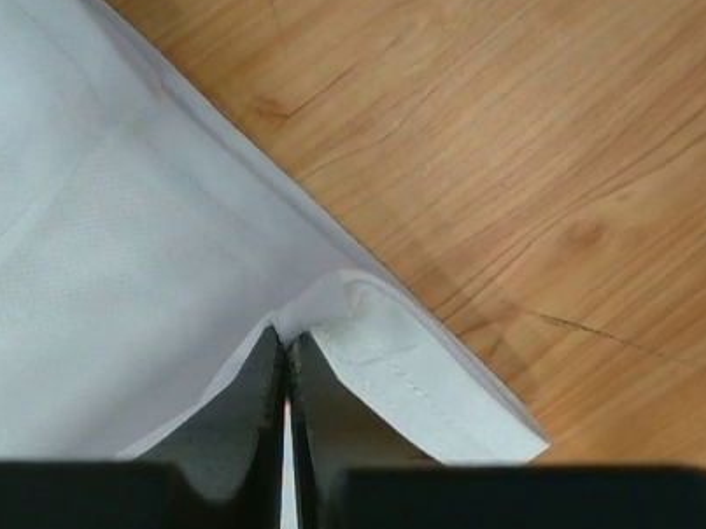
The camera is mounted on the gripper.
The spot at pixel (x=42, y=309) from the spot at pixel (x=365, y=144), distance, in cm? about 9.0 cm
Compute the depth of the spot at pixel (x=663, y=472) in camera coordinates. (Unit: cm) about 3.5 cm
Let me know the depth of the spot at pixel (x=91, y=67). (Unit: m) about 0.145 m
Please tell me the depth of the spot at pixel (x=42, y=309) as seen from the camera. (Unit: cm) about 16.4 cm
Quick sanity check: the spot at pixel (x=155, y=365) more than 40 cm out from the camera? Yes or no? no
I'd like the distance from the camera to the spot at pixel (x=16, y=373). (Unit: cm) about 16.9 cm
